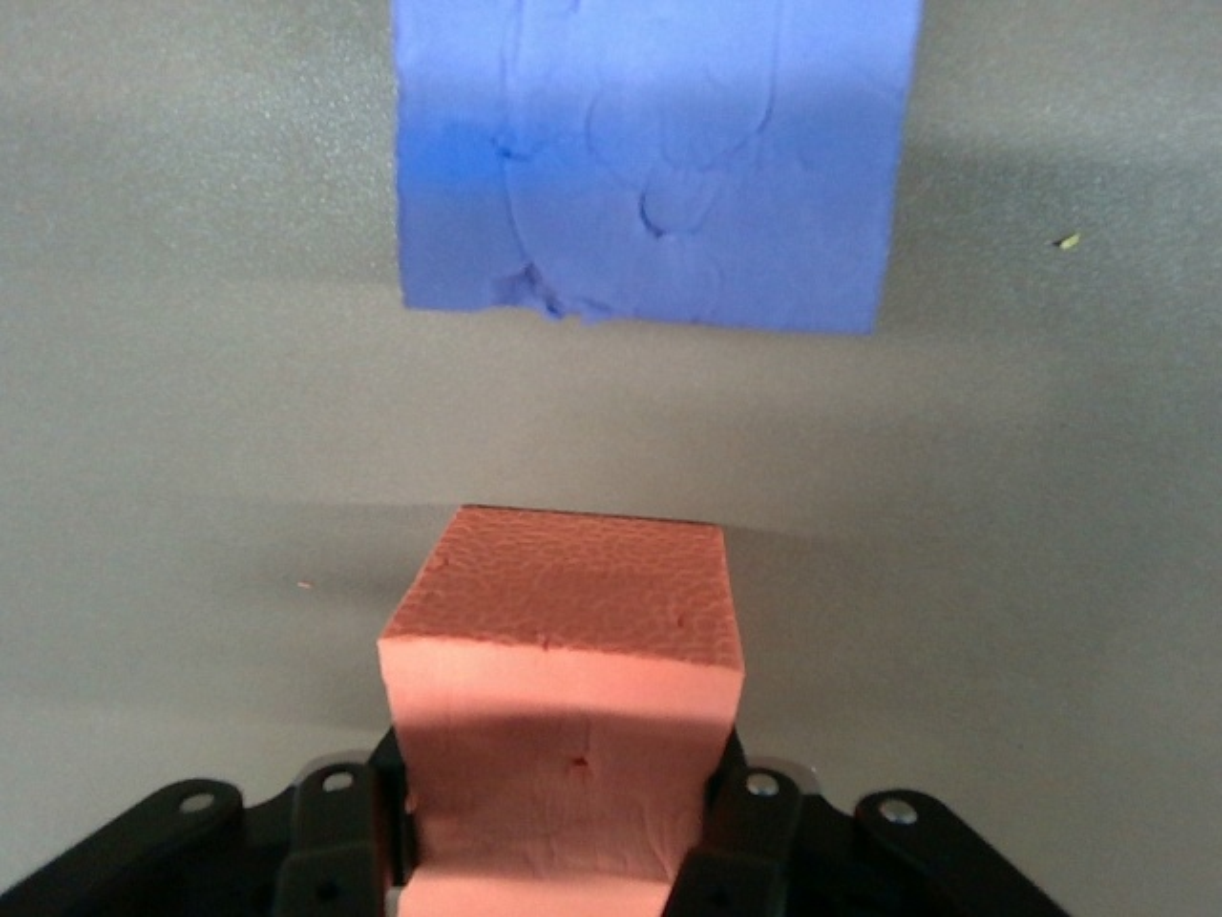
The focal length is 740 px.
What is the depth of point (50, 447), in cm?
17.0
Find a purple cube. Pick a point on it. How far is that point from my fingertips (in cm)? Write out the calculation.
Where the fingertips would meet: at (570, 746), depth ≈ 16.4 cm
Purple cube: at (650, 155), depth ≈ 8.9 cm
Ahead = object depth - fingertip depth = 8.9 - 16.4 = -7.5 cm
Right of the fingertips ≈ 1.4 cm
Down from the fingertips ≈ -10.0 cm
Total distance = √(ahead² + right² + down²) = √((-7.5)² + 1.4² + (-10.0)²) = 12.6 cm
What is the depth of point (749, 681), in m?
0.18
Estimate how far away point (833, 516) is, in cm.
16.5
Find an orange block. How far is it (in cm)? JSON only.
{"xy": [564, 715], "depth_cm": 11.3}
